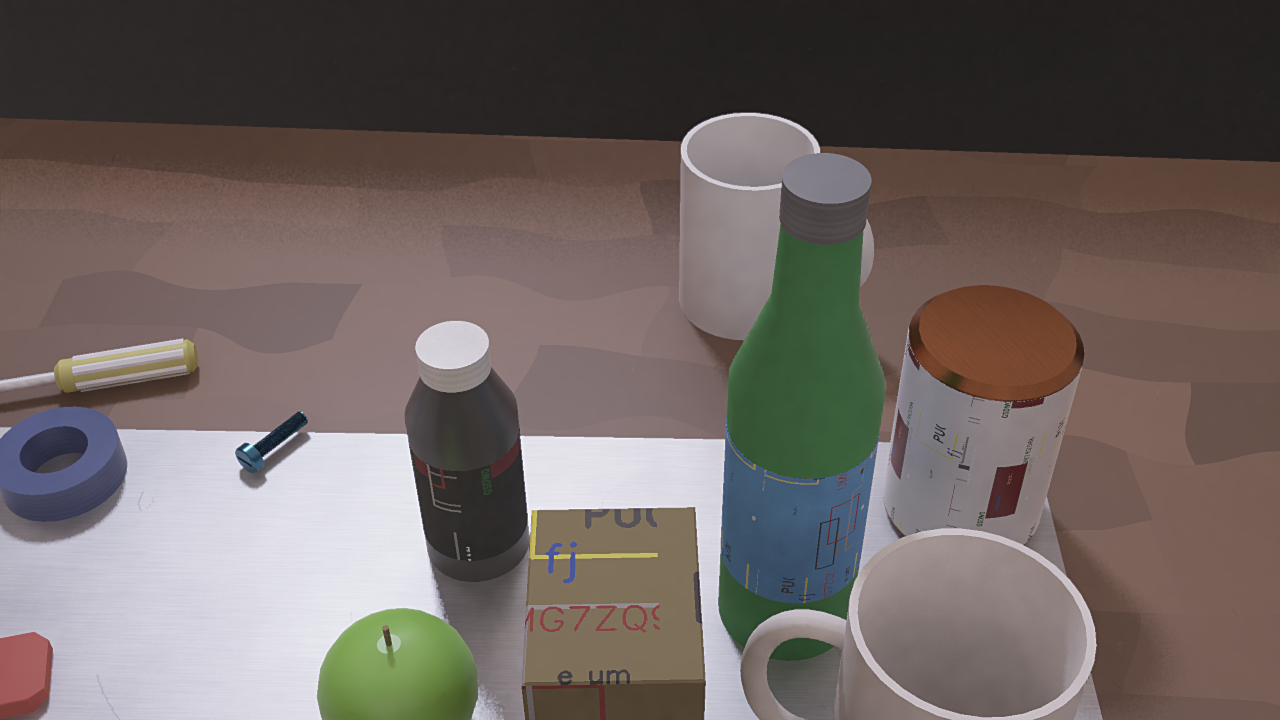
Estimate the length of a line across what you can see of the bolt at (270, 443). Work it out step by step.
Actual size ≈ 4.1 cm
Opposite edges: (240, 464), (307, 419)
Apparent size = √((307 − 240)² + (464 − 419)²) = 81 px
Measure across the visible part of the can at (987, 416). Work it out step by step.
Actual size ≈ 7.1 cm
Opposite edges: (897, 402), (1064, 428)
Apparent size = √((1064 − 897)² + (428 − 402)²) = 169 px
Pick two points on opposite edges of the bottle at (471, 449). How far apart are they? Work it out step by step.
Actual size ≈ 4.7 cm
Opposite edges: (411, 459), (520, 442)
Apparent size = √((520 − 411)² + (459 − 442)²) = 110 px
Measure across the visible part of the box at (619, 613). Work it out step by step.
Actual size ≈ 5.9 cm
Opposite edges: (526, 613), (701, 613)
Apparent size = 701 − 526 = 175 px
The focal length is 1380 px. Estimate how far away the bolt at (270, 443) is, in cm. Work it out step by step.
Depth = focal length × actual size / apparent size = 1380 × 4.1 / 81 = 69.9 cm
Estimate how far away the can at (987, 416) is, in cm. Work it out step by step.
Depth = focal length × actual size / apparent size = 1380 × 7.1 / 169 = 58.0 cm
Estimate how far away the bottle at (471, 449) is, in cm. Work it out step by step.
Depth = focal length × actual size / apparent size = 1380 × 4.7 / 110 = 59.0 cm
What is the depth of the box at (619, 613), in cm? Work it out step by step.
Depth = focal length × actual size / apparent size = 1380 × 5.9 / 175 = 46.5 cm
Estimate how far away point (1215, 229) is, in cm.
82.8
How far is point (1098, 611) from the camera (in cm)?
61.8
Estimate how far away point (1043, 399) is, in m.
0.569
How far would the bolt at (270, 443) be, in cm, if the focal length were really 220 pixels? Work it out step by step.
Depth = focal length × actual size / apparent size = 220 × 4.1 / 81 = 11.1 cm
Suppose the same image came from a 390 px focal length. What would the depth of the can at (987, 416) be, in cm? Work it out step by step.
Depth = focal length × actual size / apparent size = 390 × 7.1 / 169 = 16.4 cm
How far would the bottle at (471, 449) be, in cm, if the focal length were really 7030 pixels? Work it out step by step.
Depth = focal length × actual size / apparent size = 7030 × 4.7 / 110 = 300.4 cm
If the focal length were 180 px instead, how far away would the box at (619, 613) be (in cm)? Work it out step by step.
Depth = focal length × actual size / apparent size = 180 × 5.9 / 175 = 6.1 cm
